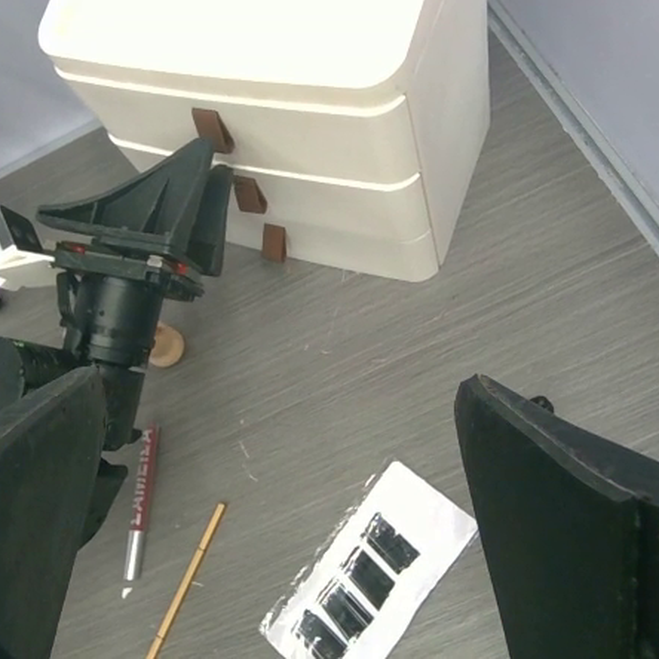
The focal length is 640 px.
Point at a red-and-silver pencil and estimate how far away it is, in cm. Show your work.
Location: (143, 494)
Edges: (130, 581), (152, 427)
Size in pixels = √((152 - 130)² + (581 - 427)²) = 156 px
Actual size ≈ 12.9 cm
Depth = focal length × actual size / size in pixels = 640 × 12.9 / 156 = 52.9 cm
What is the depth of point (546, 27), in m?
0.620
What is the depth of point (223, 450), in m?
0.560
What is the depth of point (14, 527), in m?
0.101
